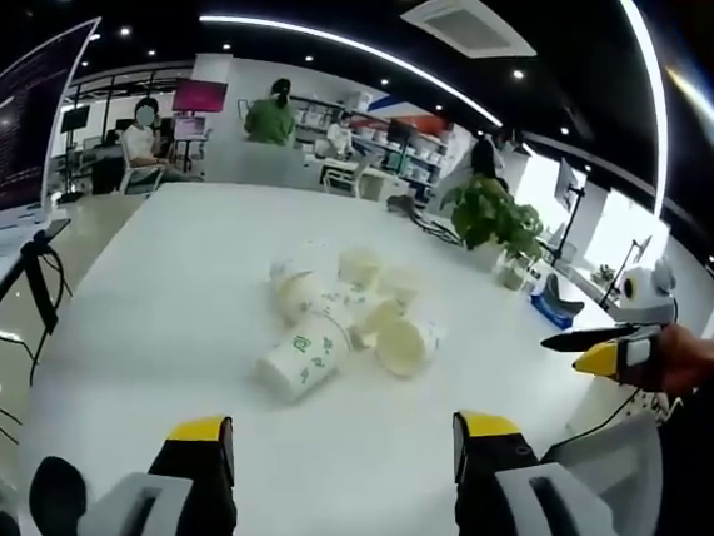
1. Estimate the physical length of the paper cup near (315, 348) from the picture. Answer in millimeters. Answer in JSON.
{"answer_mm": 97}
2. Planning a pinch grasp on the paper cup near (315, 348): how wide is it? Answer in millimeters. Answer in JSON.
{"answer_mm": 53}
